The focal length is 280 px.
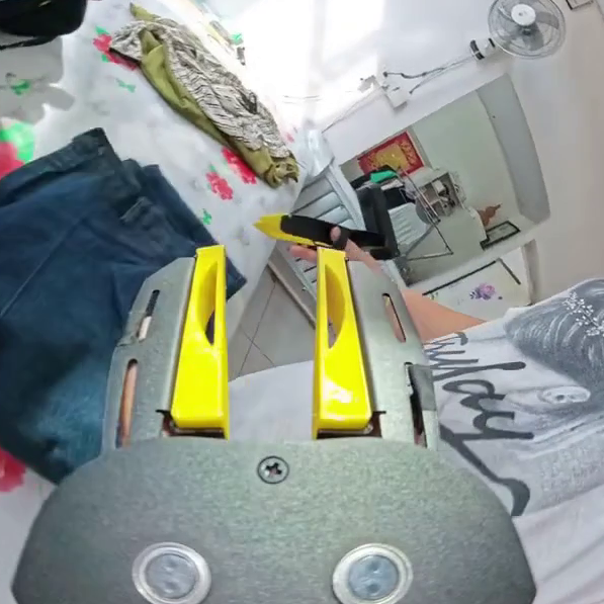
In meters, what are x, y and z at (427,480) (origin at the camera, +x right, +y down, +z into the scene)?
(0.027, 0.039, 0.052)

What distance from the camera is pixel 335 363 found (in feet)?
0.258

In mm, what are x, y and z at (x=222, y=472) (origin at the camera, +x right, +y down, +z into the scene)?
(-15, 35, 51)

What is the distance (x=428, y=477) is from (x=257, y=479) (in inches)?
1.38

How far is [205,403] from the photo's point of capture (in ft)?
0.219

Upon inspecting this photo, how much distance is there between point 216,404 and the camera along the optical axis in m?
0.067

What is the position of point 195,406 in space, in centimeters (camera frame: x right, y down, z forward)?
(-2.6, 2.7, 6.6)

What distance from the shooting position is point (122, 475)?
0.046 metres

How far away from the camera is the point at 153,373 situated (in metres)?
0.069

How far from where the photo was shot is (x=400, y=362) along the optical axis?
79mm

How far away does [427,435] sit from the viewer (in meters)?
0.066

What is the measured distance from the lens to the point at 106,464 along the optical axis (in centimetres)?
4.7

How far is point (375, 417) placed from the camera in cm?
6.9

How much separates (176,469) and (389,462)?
1.68 inches
